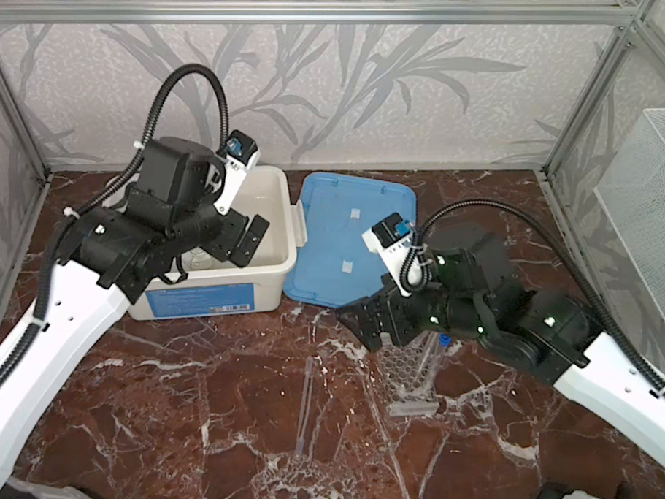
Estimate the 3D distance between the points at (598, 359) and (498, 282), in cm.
10.6
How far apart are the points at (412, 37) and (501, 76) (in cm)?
22.1
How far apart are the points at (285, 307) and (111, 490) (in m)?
0.41
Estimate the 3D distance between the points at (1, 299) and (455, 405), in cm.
87.9
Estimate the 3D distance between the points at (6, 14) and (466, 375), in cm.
102.9
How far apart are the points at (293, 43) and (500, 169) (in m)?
0.58
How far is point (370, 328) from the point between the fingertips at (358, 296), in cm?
10.4
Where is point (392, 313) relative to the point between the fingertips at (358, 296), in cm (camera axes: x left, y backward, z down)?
-2.3, 10.6, 0.3
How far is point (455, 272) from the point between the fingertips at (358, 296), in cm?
20.3
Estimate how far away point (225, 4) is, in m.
0.97
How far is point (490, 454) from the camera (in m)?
0.85
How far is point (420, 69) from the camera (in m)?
1.09
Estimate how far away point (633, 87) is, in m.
1.02
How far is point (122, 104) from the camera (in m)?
1.15
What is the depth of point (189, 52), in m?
1.05
